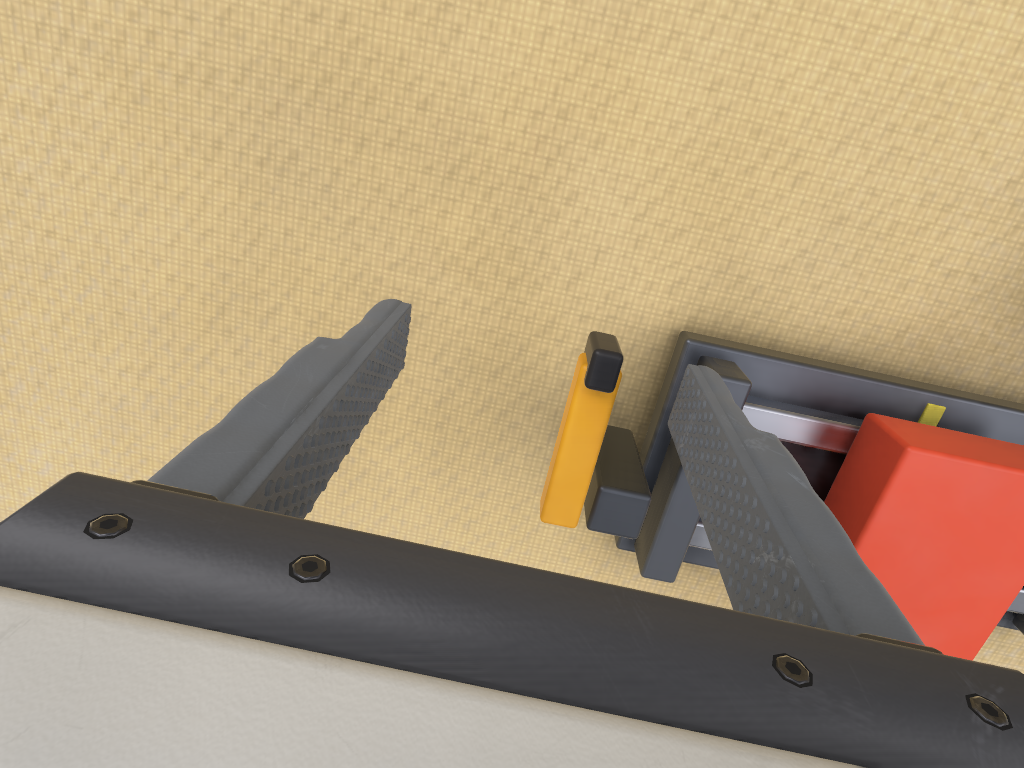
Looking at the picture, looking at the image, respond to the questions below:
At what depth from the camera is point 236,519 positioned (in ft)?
0.25

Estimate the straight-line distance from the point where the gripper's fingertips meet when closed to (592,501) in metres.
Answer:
0.05

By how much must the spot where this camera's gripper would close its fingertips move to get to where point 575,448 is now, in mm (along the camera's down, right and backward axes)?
(28, 11, 5)

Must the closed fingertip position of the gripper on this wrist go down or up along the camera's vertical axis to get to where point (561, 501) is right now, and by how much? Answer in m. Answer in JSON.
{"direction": "down", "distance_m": 0.048}

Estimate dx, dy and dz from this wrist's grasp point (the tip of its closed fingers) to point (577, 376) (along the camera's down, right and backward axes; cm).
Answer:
(0.4, 1.1, 1.2)

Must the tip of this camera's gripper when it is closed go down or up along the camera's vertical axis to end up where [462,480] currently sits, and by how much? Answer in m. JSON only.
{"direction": "down", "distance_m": 0.055}

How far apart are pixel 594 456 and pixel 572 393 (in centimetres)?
2.4

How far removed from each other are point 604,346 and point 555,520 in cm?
6.7

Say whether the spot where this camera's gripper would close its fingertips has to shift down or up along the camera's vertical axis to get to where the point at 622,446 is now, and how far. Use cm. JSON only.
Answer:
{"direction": "down", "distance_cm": 3.2}

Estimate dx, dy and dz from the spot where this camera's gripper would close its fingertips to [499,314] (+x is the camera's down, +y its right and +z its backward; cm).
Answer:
(-2.4, -1.6, -5.7)

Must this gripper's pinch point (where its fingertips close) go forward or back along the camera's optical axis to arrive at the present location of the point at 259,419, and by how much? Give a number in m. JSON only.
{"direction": "back", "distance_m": 0.091}

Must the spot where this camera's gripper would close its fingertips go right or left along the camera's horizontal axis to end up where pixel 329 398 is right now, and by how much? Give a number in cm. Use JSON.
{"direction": "left", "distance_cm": 5.1}

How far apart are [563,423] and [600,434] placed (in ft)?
0.04

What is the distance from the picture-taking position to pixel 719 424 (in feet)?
0.53

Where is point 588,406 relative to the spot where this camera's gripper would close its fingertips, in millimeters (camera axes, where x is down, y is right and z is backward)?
(14, 14, 11)

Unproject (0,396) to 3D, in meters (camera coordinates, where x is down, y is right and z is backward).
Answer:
(0.006, -0.250, -0.293)

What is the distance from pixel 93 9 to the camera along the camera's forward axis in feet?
0.74

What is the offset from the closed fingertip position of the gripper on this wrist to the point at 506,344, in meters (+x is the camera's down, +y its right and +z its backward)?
(-0.011, -0.013, -0.062)

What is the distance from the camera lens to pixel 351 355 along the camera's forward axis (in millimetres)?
153

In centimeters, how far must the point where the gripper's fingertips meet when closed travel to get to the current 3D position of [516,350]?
6.4
